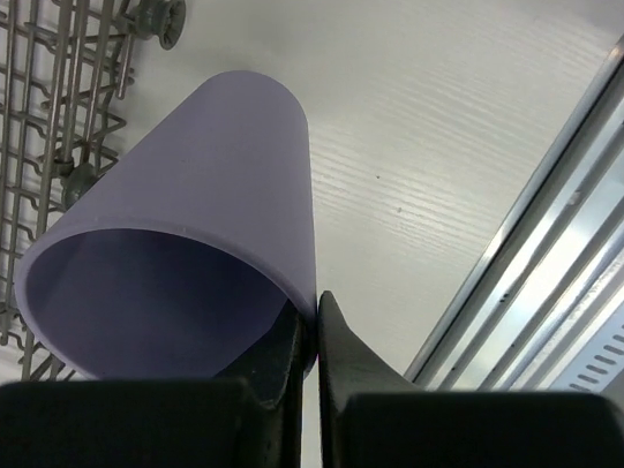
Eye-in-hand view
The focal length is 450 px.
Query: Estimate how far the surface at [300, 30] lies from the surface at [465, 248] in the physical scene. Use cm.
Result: 18.3
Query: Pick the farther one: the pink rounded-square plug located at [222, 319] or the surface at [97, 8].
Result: not visible
